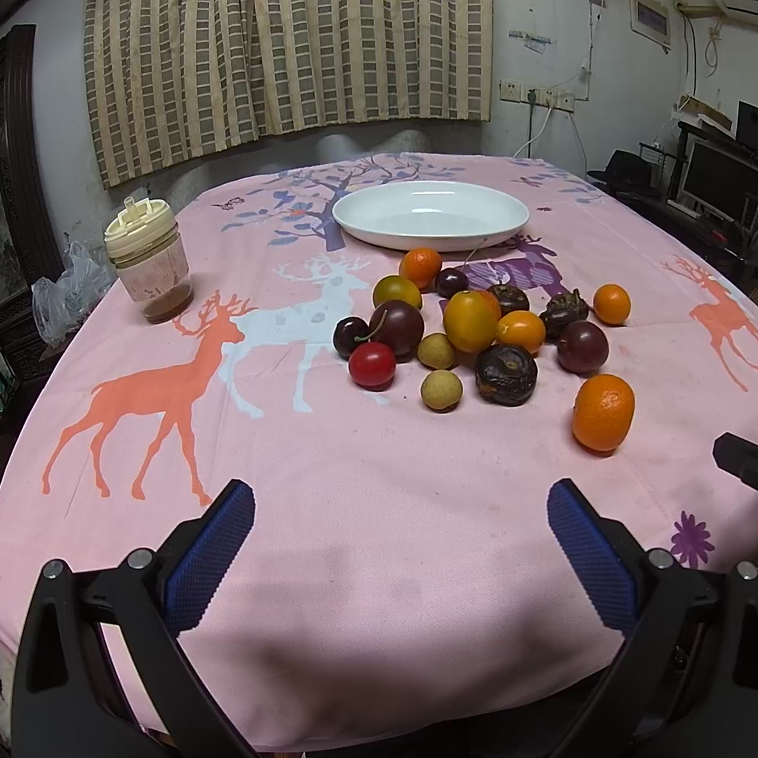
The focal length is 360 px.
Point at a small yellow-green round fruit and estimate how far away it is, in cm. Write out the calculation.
Pixel: (442, 390)
Edge pixels: (421, 390), (462, 390)
Apparent span = 462 - 421 = 41 px
Actual span ≈ 2.6 cm
Distance = focal length × actual span / apparent span = 360 × 2.6 / 41 = 22.8 cm
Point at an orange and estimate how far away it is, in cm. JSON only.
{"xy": [604, 406], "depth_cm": 17.8}
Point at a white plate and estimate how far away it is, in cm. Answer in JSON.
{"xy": [449, 217], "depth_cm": 46.4}
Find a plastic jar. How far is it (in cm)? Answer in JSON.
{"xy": [144, 241], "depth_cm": 25.6}
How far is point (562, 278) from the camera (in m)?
0.35
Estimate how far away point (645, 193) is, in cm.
96.5
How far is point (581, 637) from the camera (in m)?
0.12
